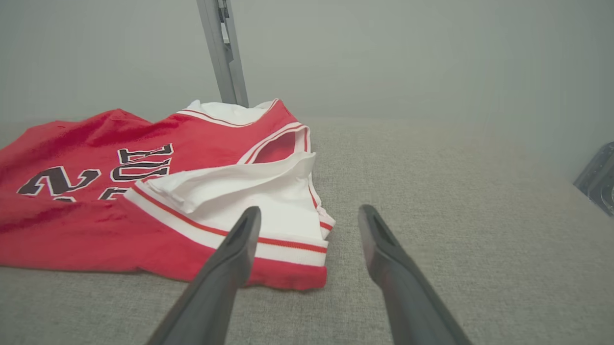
> distance the white sleeve at (x=268, y=212) and the spot at (x=412, y=32)
Answer in centimetres.
54.9
> What's the depth to the white sleeve at (x=268, y=212), in centimetres?
16.9
> Give the depth of the spot at (x=297, y=194) relative to the camera. Answer in centimetres.
19.5
> Looking at this photo, would you say the spot at (x=412, y=32) is nearer to the camera than the spot at (x=408, y=166)?
No.
> how far between the spot at (x=69, y=49) and the spot at (x=408, y=166)
Answer in centimetres.
89.0
> The spot at (x=361, y=34) is how far from the camera, in centimetres?
55.0
> the spot at (x=500, y=169) or the spot at (x=307, y=90) nearer to camera
spot at (x=500, y=169)
